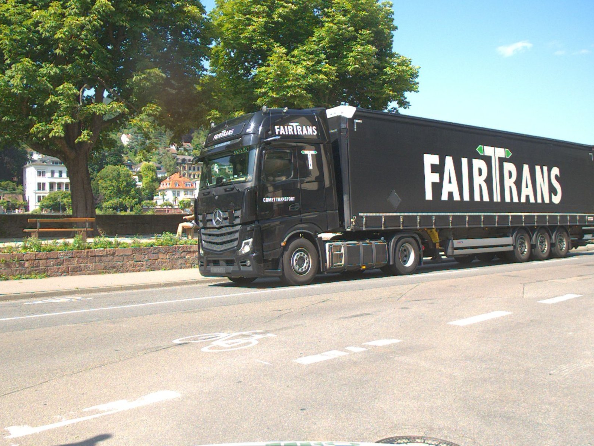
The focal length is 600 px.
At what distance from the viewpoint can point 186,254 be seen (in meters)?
18.3

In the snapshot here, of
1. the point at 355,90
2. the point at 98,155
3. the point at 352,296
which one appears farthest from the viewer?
the point at 355,90

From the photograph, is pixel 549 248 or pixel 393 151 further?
pixel 549 248

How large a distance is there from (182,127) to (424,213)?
437 inches

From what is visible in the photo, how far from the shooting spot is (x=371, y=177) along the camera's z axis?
15.1 meters

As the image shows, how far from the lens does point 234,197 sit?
1347 centimetres

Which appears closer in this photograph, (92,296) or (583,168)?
(92,296)

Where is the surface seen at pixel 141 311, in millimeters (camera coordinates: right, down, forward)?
(-2499, 1350, 9557)

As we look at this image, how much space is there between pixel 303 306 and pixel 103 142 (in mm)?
17940

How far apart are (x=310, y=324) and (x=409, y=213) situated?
8.13 m

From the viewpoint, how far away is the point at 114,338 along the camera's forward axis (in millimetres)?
7626

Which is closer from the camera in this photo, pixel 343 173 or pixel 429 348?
pixel 429 348

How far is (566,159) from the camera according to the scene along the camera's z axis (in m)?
21.7

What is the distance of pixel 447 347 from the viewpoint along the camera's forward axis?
6963 millimetres

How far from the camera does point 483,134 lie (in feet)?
60.0

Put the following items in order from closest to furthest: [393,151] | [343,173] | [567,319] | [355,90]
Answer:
[567,319] < [343,173] < [393,151] < [355,90]

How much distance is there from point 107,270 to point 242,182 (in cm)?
574

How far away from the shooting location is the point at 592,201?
22.6 metres

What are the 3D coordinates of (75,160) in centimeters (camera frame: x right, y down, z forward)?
(-858, -233, 2301)

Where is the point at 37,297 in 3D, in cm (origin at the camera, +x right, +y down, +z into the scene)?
(-555, 151, 1268)

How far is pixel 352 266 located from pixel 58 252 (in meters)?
7.80

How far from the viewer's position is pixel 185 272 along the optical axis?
17112 millimetres

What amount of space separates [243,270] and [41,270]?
591 cm
